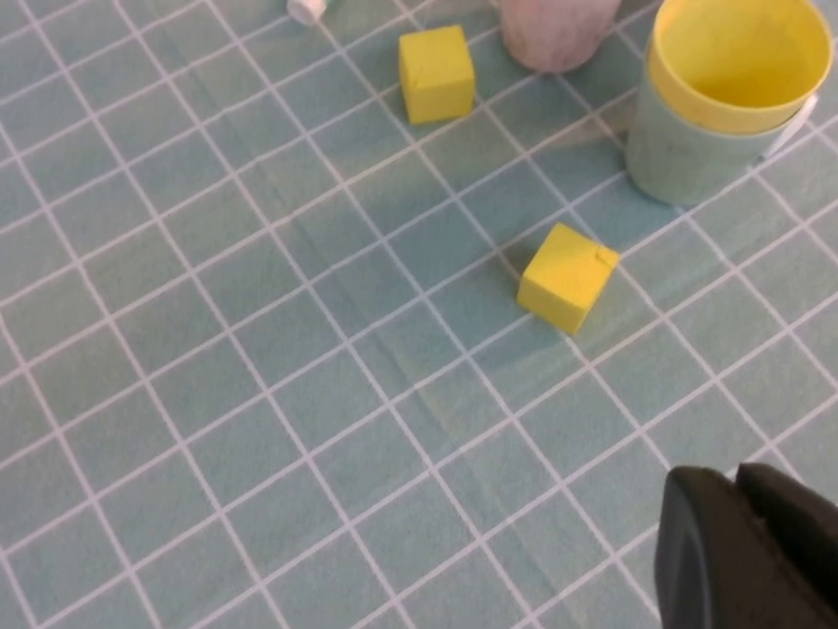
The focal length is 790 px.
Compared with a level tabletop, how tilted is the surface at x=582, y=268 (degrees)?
1 degree.

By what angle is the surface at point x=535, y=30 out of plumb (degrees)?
8 degrees.

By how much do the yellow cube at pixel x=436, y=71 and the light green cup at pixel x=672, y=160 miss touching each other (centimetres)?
8.2 centimeters.

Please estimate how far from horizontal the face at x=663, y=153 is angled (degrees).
83 degrees.

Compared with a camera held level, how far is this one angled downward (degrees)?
69 degrees.

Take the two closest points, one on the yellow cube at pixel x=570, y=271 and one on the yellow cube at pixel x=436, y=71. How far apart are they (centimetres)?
9.4 centimeters.

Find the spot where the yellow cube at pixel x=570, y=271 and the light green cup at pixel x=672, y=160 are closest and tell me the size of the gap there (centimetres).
5.0 centimeters.

